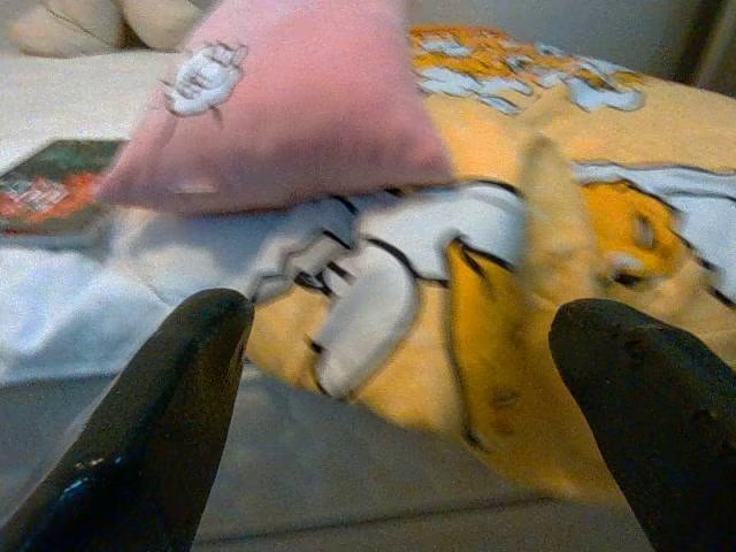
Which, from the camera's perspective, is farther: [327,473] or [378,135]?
[327,473]

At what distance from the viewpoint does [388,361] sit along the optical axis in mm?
291

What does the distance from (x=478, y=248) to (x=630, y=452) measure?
23.8 cm

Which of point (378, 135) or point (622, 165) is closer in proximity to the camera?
point (378, 135)

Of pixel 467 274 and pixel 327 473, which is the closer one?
pixel 467 274

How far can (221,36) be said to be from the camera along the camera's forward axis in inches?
15.30

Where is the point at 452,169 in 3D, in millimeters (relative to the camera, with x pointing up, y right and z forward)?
(75, 63, 344)

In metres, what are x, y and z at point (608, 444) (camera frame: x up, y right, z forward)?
(-0.032, 0.044, 0.085)

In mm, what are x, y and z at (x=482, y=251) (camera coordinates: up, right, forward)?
(13, 77, 310)

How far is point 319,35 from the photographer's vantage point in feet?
1.186

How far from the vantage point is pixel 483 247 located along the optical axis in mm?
311

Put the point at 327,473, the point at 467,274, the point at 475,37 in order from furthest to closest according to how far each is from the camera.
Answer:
the point at 475,37 > the point at 327,473 > the point at 467,274

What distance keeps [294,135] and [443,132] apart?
0.474 ft

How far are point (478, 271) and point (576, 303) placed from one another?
20.9 centimetres

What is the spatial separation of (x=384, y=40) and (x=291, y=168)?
132mm

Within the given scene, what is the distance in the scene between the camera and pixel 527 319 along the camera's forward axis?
353mm

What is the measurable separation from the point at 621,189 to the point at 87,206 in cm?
49.3

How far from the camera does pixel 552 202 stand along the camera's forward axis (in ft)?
1.181

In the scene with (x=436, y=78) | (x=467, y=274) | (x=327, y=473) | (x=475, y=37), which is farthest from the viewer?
(x=475, y=37)

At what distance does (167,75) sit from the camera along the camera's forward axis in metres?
0.388

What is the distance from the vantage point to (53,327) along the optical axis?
1.165 feet

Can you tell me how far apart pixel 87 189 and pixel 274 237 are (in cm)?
20.3

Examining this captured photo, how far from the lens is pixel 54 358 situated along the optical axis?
35.3 cm
